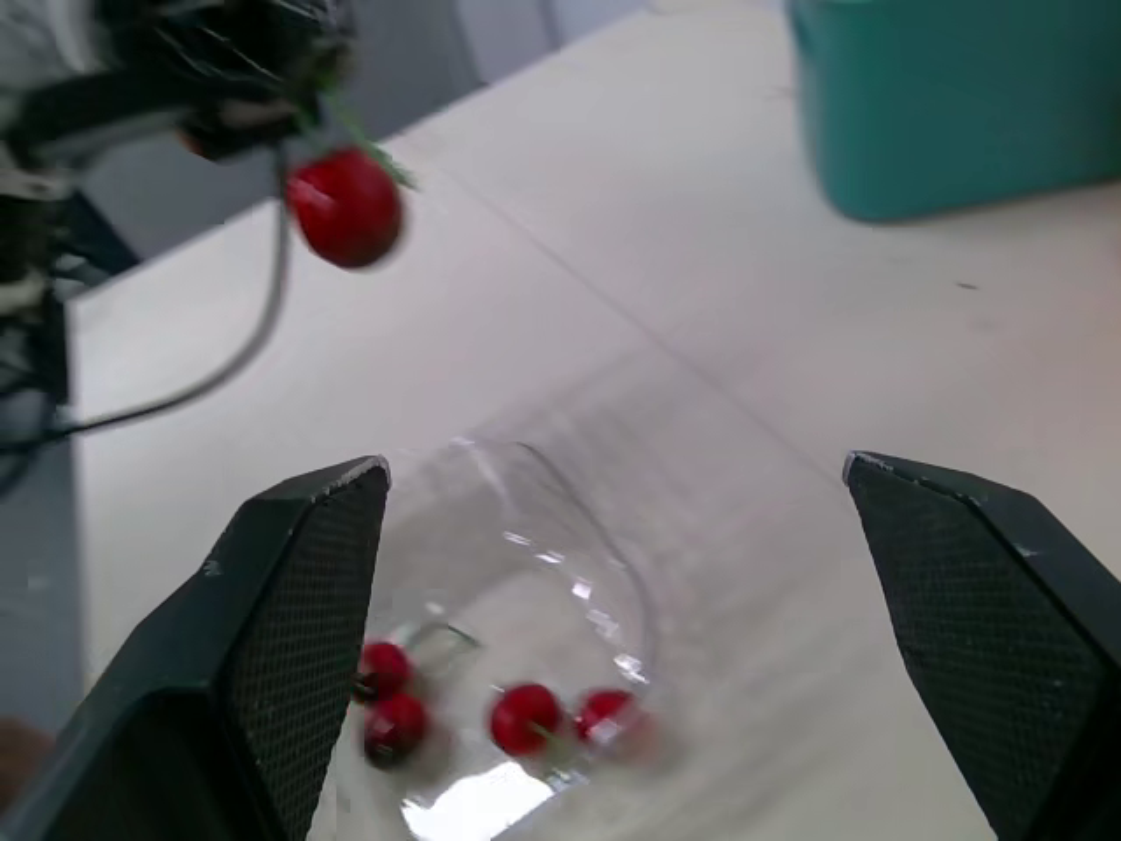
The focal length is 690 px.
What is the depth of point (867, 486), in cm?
9.5
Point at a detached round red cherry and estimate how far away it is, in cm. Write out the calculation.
Position in the image: (394, 731)
Edges: (366, 717), (420, 744)
Span in pixels = √((420 - 366)² + (744 - 717)²) = 60 px
Physical span ≈ 2.6 cm
Distance = focal length × physical span / span in pixels = 690 × 2.6 / 60 = 29.9 cm
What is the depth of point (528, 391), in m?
0.46
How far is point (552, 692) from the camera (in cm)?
31.1
